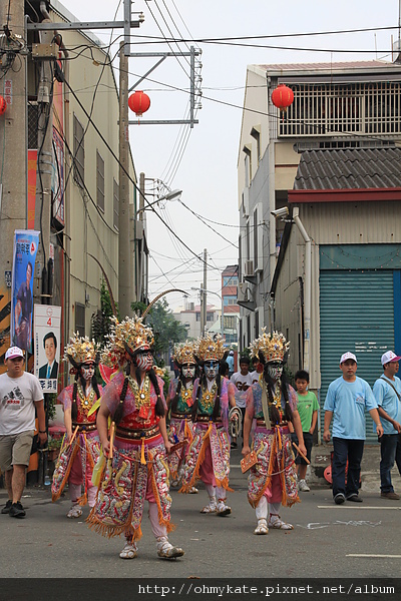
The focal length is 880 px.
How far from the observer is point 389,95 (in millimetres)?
26453

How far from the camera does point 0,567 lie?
6.92m

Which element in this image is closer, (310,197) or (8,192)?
(8,192)

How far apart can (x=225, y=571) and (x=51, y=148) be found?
809 cm

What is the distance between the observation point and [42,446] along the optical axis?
10.2 metres

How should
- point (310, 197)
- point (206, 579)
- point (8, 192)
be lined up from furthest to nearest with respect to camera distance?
point (310, 197)
point (8, 192)
point (206, 579)

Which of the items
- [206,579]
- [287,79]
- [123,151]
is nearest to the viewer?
[206,579]

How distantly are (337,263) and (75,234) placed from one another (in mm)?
6076

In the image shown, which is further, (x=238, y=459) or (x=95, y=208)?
(x=95, y=208)

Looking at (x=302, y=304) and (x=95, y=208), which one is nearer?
(x=302, y=304)

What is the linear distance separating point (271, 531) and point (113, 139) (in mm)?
19720

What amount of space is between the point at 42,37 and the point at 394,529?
8.83 metres

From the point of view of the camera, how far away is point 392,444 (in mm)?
11383

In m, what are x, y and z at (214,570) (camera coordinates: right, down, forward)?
(0.10, 2.08, 6.79)

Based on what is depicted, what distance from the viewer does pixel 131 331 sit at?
25.1 feet

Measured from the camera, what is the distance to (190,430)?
11562mm

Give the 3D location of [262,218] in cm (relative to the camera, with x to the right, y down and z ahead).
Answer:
(207, -274, 2958)

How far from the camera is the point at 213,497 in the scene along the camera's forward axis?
1035 centimetres

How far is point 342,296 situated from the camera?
51.3 feet

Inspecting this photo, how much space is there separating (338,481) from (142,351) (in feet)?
14.0

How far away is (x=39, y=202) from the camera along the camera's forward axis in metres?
13.0

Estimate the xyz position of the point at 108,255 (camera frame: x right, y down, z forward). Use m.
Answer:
(-2.64, -1.29, 25.42)

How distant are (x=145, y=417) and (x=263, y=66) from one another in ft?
84.9
